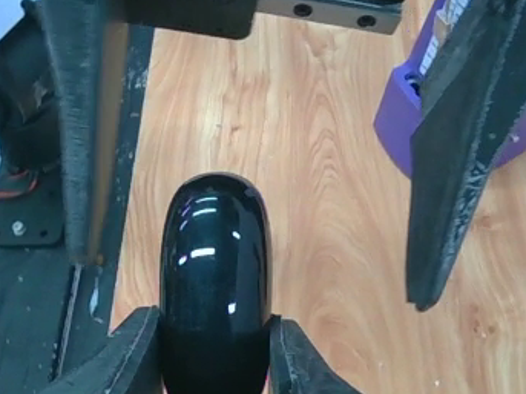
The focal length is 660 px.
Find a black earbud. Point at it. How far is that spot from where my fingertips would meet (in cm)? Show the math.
Where the fingertips would meet: pixel (216, 329), depth ~ 14.9 cm
Black earbud: pixel (215, 267), depth ~ 12.6 cm
Forward = object depth - fingertip depth = 12.6 - 14.9 = -2.3 cm
Right of the fingertips ~ 0.1 cm
Down from the fingertips ~ -1.5 cm
Distance = sqrt(forward**2 + right**2 + down**2) = sqrt((-2.3)**2 + 0.1**2 + (-1.5)**2) = 2.7 cm
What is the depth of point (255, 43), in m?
0.65
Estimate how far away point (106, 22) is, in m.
0.15
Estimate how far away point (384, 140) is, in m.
0.56
